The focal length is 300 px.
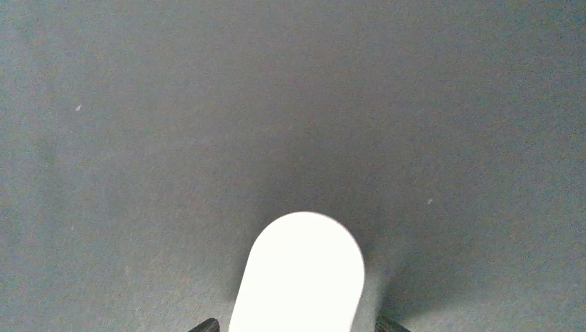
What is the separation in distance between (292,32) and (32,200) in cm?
14.6

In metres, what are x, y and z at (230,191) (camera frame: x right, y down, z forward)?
(-0.025, 0.010, 0.125)

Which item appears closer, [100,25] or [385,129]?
[385,129]

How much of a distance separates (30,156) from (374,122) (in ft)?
0.536

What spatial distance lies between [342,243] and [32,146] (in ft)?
0.508

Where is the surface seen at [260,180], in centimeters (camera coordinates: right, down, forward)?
(-1.2, 0.6, 12.3)

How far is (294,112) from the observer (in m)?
0.122

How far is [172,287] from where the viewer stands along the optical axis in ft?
0.417

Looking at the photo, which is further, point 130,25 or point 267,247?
point 130,25

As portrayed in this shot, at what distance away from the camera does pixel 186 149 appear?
0.130 metres

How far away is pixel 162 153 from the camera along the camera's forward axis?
0.433ft

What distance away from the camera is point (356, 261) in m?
0.099

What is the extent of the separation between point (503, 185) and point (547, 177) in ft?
0.048

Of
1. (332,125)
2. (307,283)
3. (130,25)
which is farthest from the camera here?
(130,25)

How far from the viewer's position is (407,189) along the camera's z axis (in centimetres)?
11.2

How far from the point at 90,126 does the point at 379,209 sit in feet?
0.444

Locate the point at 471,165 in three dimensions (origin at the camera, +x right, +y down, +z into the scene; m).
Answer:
(0.067, 0.000, 0.109)

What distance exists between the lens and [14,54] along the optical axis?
5.95 inches

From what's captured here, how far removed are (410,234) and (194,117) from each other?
0.329 ft

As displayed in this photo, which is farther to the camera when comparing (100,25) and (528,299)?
(100,25)

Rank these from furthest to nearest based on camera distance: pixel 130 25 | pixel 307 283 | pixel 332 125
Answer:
pixel 130 25
pixel 332 125
pixel 307 283

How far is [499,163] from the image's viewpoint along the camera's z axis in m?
0.107

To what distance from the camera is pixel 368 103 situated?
0.117 metres
